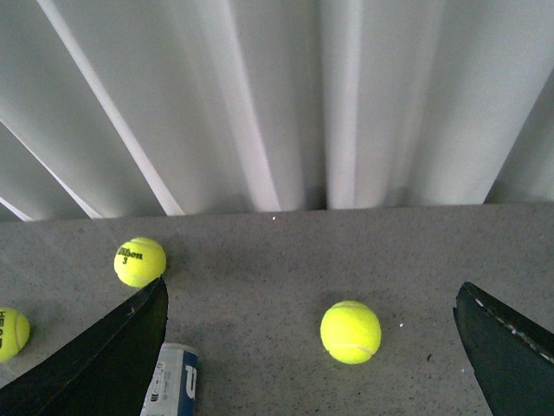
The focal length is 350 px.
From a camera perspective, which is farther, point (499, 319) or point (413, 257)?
point (413, 257)

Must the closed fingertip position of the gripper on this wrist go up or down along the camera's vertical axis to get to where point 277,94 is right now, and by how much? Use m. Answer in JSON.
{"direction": "up", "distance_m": 0.160}

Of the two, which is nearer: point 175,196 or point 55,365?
point 55,365

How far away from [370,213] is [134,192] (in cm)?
40.3

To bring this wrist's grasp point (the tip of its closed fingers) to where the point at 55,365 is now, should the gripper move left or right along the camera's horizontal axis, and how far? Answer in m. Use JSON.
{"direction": "left", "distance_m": 0.051}

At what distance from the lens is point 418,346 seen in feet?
1.33

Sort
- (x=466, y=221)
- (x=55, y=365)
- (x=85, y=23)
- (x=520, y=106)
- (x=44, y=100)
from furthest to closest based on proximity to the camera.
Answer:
(x=466, y=221) > (x=44, y=100) > (x=520, y=106) > (x=85, y=23) > (x=55, y=365)

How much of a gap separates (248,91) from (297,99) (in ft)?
0.23

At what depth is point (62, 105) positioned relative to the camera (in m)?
0.45

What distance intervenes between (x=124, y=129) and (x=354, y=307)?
1.151 feet

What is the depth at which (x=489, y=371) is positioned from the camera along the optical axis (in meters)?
0.09

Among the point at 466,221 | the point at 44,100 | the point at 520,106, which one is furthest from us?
the point at 466,221

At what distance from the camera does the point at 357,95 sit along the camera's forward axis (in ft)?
1.23

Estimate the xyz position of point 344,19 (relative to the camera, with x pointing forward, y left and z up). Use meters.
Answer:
(0.320, -0.062, 0.180)

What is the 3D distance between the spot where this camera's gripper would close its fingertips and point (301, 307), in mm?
374

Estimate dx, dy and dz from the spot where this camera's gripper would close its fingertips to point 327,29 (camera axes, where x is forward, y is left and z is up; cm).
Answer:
(24.3, -4.3, 20.6)

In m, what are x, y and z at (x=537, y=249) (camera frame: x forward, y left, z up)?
(0.467, -0.356, -0.050)

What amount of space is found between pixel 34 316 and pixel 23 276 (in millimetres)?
91

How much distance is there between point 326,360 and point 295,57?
352 mm

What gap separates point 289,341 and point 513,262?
318 millimetres

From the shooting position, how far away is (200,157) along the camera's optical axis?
1.678 feet

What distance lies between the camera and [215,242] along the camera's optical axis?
1.803 ft

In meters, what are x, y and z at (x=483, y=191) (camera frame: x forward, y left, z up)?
(0.508, -0.306, 0.030)

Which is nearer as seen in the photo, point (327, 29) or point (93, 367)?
point (93, 367)

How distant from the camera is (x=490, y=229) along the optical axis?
497 millimetres

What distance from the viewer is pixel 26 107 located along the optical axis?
1.399ft

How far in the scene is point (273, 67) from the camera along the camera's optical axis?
373 mm
